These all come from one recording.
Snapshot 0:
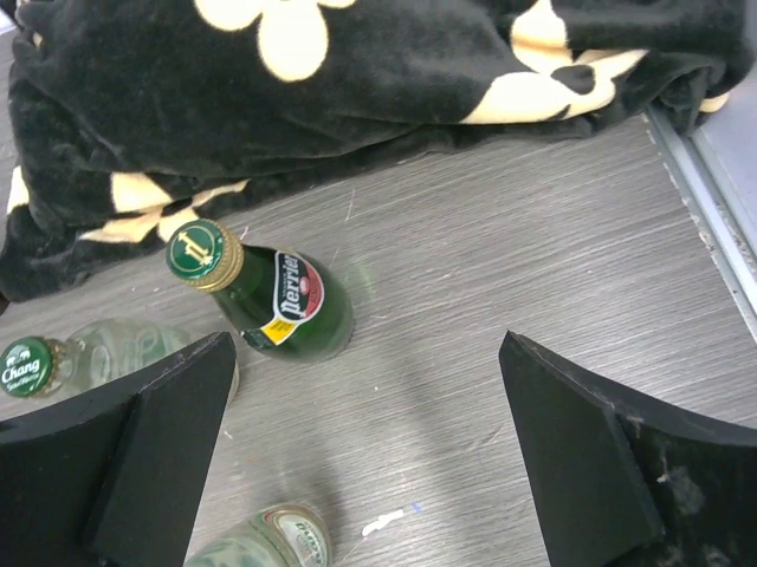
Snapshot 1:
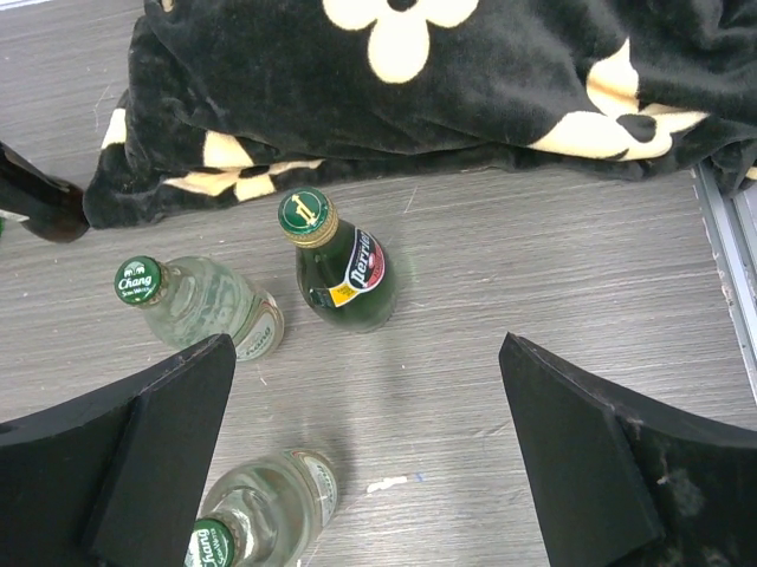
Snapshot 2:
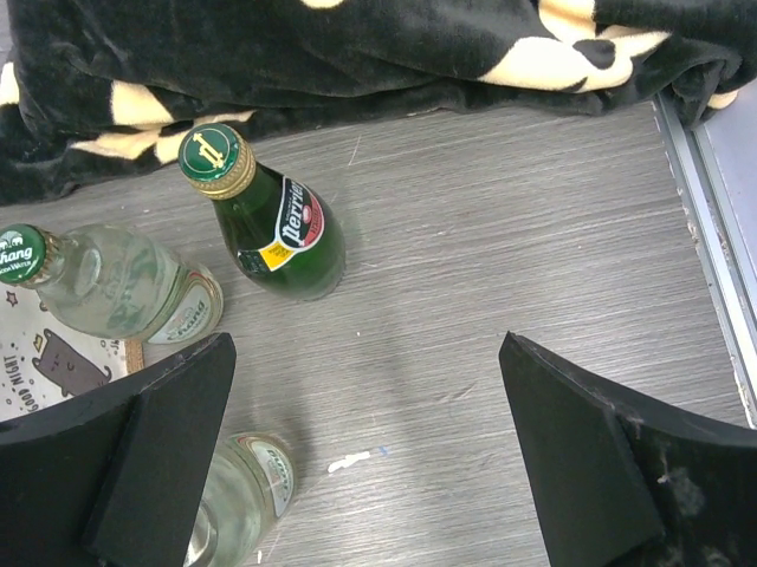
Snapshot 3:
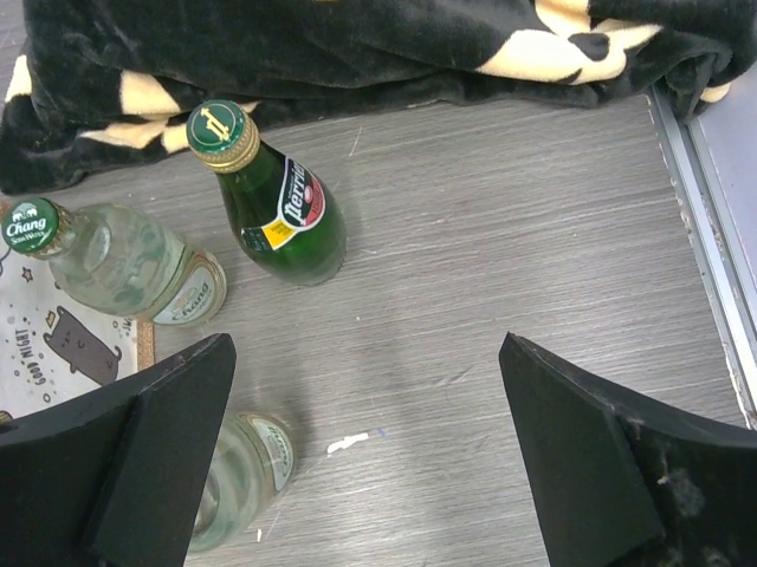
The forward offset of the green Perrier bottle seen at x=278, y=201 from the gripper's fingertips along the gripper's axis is 4 inches.
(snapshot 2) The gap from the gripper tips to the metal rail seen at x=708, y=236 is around 13 inches.
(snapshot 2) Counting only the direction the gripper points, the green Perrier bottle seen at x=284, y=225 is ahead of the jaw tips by 4 inches.
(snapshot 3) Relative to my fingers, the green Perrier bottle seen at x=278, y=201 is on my left.
